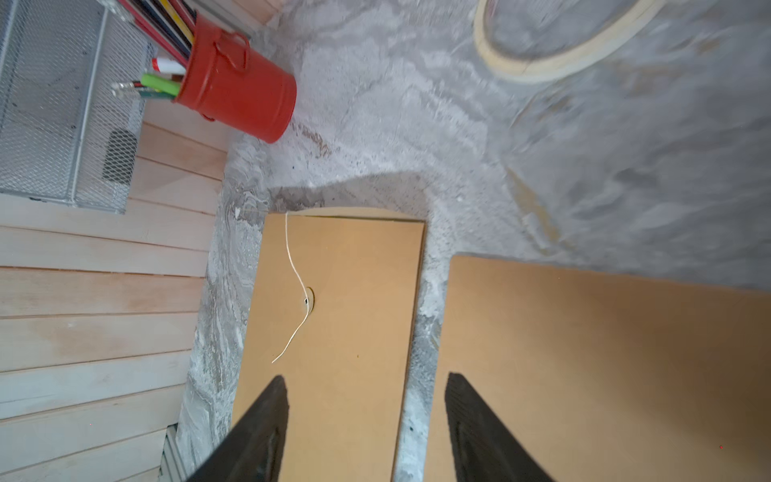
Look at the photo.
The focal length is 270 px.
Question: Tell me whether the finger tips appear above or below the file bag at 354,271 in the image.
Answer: below

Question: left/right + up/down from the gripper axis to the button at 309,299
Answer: 6.2 cm left, then 8.2 cm down

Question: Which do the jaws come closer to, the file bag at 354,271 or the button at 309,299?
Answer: file bag

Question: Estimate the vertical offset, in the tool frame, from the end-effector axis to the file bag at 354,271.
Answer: 3.9 cm down

